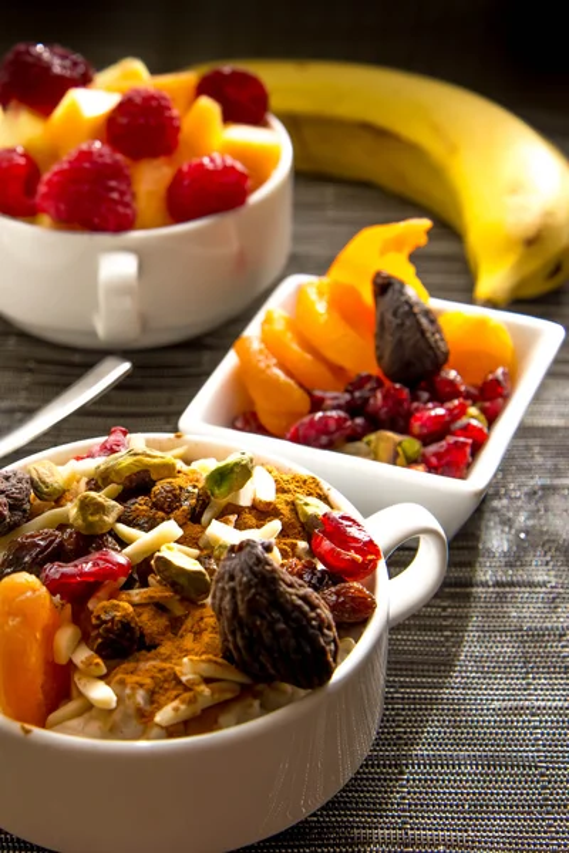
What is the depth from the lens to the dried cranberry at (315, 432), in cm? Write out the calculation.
Opposite edges: (289, 431), (351, 431)
Physical span across the view ≈ 2.0 cm
Span in pixels = 351 − 289 = 62 px
Focal length ≈ 2430 px
Distance = focal length × physical span / span in pixels = 2430 × 2.0 / 62 = 78.4 cm
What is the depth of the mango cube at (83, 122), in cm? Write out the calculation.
Opposite edges: (94, 88), (60, 157)
Physical span across the view ≈ 2.6 cm
Span in pixels = √((94 − 60)² + (157 − 88)²) = 77 px
Distance = focal length × physical span / span in pixels = 2430 × 2.6 / 77 = 82.1 cm
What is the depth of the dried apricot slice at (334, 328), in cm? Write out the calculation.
Opposite edges: (308, 282), (374, 373)
Physical span across the view ≈ 3.7 cm
Span in pixels = √((374 − 308)² + (373 − 282)²) = 112 px
Distance = focal length × physical span / span in pixels = 2430 × 3.7 / 112 = 80.3 cm
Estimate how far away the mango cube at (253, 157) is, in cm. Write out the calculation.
Opposite edges: (225, 126), (269, 178)
Physical span across the view ≈ 2.4 cm
Span in pixels = √((269 − 225)² + (178 − 126)²) = 68 px
Distance = focal length × physical span / span in pixels = 2430 × 2.4 / 68 = 85.8 cm
